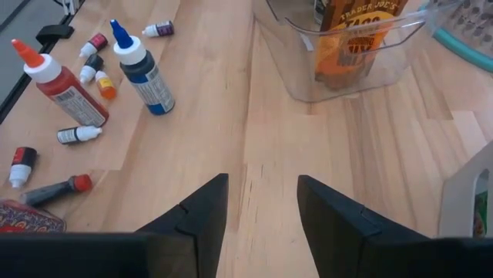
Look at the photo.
(1) How wide does the blue-capped bottle measure?
Solution: 32 millimeters
(2) Could you estimate how far the blue-capped bottle is from the camera?
Solution: 252 millimeters from the camera.
(3) What is the longest measurement of the blue-capped bottle?
Solution: 115 millimeters or so.
